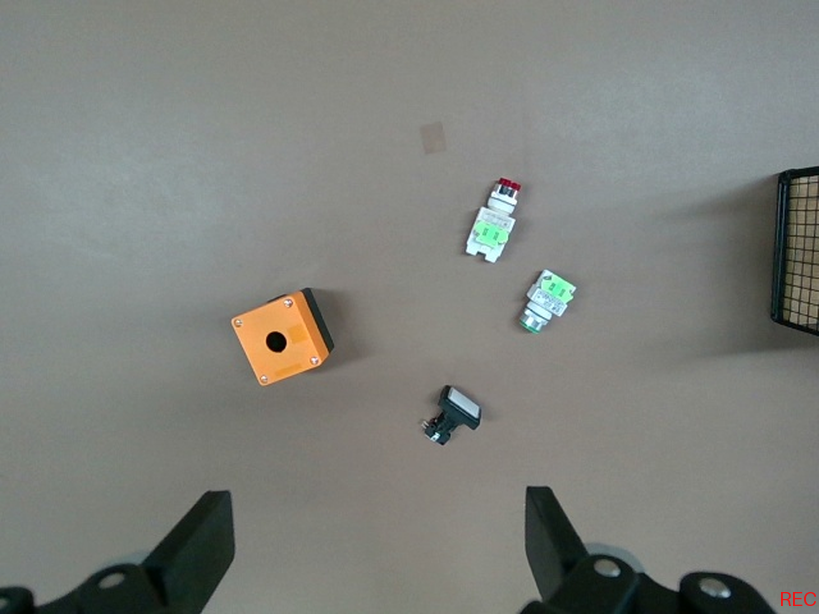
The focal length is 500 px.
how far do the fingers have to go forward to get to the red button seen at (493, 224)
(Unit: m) 0.349 metres.
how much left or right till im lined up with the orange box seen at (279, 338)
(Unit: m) Left: 0.130 metres.
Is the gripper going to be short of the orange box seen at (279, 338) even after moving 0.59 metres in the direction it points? Nope.
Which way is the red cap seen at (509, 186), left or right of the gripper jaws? Right.
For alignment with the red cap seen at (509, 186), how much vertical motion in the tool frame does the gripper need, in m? Up: 0.159 metres.
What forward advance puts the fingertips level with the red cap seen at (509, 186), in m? 0.349 metres.
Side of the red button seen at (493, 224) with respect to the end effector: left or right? Right.
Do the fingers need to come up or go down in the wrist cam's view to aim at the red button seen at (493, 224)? Up.
